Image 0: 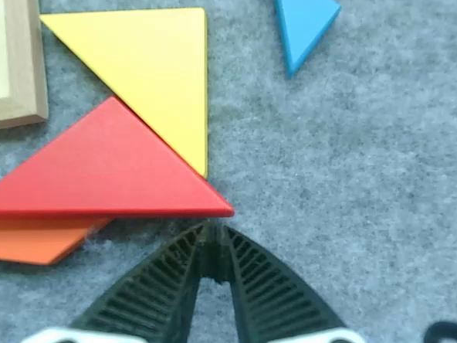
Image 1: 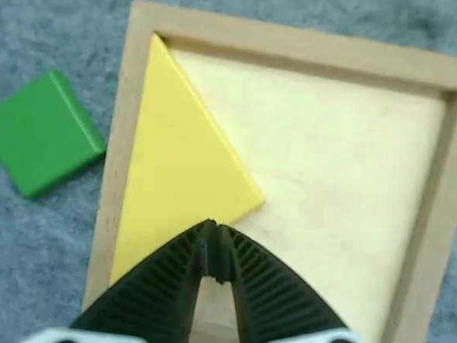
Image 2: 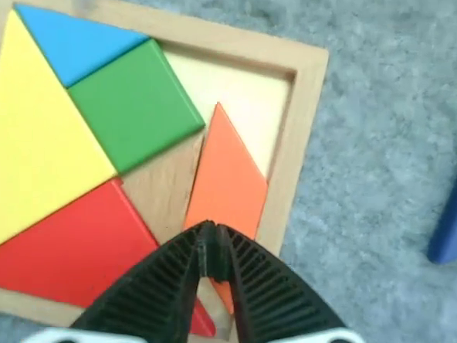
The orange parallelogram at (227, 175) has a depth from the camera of 0.121 metres.
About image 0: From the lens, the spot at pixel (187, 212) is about 0.121 metres away.
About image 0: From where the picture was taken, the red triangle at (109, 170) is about 0.127 metres away.
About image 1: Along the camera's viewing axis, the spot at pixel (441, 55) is 0.106 metres out.
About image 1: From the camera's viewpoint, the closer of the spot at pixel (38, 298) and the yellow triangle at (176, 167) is the yellow triangle at (176, 167).
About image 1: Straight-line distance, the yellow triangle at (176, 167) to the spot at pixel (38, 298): 0.081 metres.
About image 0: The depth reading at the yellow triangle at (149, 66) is 0.136 metres.
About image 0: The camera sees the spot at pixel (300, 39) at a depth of 0.133 metres.
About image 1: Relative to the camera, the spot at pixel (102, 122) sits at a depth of 0.130 metres.
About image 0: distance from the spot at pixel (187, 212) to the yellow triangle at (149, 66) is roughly 0.059 metres
